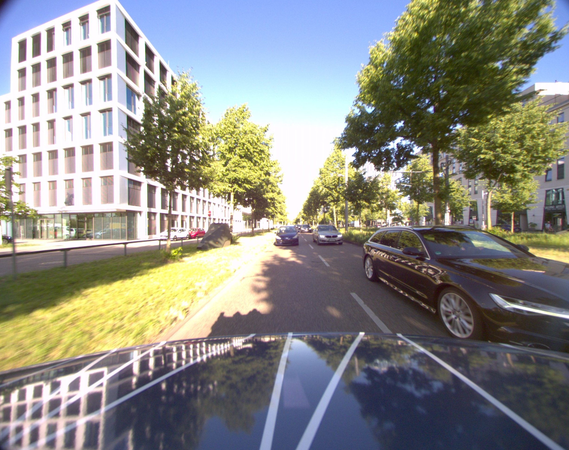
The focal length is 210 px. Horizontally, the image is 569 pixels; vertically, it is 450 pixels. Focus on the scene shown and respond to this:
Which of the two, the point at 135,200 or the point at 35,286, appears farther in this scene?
the point at 135,200

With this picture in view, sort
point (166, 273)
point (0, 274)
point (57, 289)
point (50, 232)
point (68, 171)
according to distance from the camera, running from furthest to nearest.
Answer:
1. point (50, 232)
2. point (68, 171)
3. point (0, 274)
4. point (166, 273)
5. point (57, 289)

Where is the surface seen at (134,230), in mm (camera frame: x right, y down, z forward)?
(-16758, 683, 24365)

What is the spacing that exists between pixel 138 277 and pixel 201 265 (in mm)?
2160

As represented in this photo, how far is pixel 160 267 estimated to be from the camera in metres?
7.95

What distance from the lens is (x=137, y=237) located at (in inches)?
979

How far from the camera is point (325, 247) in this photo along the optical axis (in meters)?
14.3

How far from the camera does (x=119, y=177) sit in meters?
22.0

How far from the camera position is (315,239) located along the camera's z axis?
1712cm

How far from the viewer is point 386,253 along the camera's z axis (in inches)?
180

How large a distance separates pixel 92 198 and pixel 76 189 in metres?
2.04

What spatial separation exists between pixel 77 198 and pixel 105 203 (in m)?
3.78

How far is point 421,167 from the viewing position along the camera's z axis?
91.0 feet

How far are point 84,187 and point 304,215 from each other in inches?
2369

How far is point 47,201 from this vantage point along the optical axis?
2485 cm

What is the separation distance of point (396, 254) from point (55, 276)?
9.74 metres

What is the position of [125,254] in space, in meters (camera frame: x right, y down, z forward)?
(-8.99, 1.69, 12.27)

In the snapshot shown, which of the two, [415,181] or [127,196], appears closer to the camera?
[127,196]

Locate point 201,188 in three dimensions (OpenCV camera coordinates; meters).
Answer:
(-3.88, -1.71, 10.07)

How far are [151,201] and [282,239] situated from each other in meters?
20.9

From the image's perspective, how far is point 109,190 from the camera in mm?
22312

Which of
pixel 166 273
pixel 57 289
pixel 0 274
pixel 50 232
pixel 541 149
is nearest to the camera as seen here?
pixel 57 289

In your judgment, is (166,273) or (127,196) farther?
(127,196)
